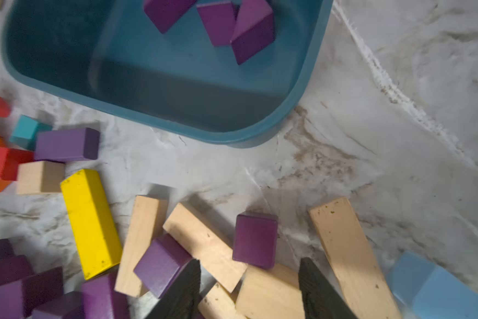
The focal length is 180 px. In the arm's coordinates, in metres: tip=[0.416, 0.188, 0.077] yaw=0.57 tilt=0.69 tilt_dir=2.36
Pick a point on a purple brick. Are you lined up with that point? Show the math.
Purple brick: at (255, 240)
Going straight down, the gripper lands at: (259, 252)
Offset right in the picture ~ -0.004 m
Offset up in the picture ~ 0.007 m
Picture right, in the arm's axes = (cos(yaw), sin(yaw)) = (cos(0.57), sin(0.57)) = (0.842, 0.540)
Picture up, in the arm's axes = (-sin(yaw), cos(yaw)) = (-0.540, 0.842)
Move = offset right * picture right + offset up * picture up = -0.004 * (0.842, 0.540) + 0.007 * (-0.540, 0.842) = (-0.007, 0.004) m
New position = tip + move = (0.416, 0.188) + (-0.007, 0.004) = (0.409, 0.192) m
Distance to move = sqrt((-0.007)**2 + 0.004**2) = 0.008 m
Lined up (within 0.02 m)? 0.008 < 0.02, so yes
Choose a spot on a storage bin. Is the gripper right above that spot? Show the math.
Storage bin: at (254, 99)
Going straight down, the gripper lands at: (259, 252)
Offset right in the picture ~ -0.007 m
Offset up in the picture ~ 0.119 m
Picture right, in the arm's axes = (cos(yaw), sin(yaw)) = (cos(0.57), sin(0.57)) = (0.842, 0.540)
Picture up, in the arm's axes = (-sin(yaw), cos(yaw)) = (-0.540, 0.842)
Move = offset right * picture right + offset up * picture up = -0.007 * (0.842, 0.540) + 0.119 * (-0.540, 0.842) = (-0.070, 0.096) m
New position = tip + move = (0.416, 0.188) + (-0.070, 0.096) = (0.346, 0.284) m
Distance to move = sqrt((-0.070)**2 + 0.096**2) = 0.119 m
Lined up (within 0.02 m)? 0.119 >= 0.02, so no
